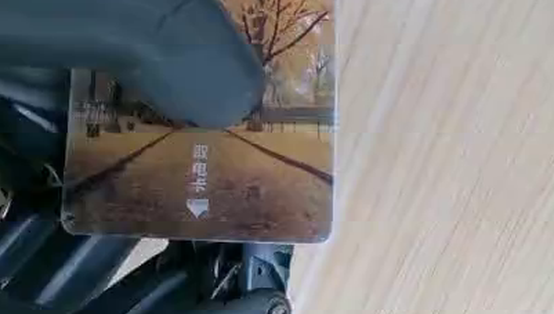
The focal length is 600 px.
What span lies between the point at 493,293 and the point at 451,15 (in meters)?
0.090

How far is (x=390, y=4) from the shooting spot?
0.160 m

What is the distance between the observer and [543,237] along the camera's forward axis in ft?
0.641

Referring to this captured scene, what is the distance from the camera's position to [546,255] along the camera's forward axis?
0.198 m

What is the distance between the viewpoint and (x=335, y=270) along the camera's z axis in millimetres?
173

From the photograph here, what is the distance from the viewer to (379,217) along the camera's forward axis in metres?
0.174

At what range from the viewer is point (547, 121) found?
185 mm

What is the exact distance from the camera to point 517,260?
195 millimetres

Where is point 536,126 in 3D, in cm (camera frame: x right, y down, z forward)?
(7.8, -0.9, 18.4)

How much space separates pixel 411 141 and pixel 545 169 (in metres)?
0.049

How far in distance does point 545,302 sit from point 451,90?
0.279 feet

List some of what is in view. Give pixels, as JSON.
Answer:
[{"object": "hotel card", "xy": [271, 161]}]

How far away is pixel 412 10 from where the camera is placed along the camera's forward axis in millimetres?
162

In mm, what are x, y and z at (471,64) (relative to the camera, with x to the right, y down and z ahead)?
(54, -26, 172)

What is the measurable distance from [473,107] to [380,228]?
0.044m
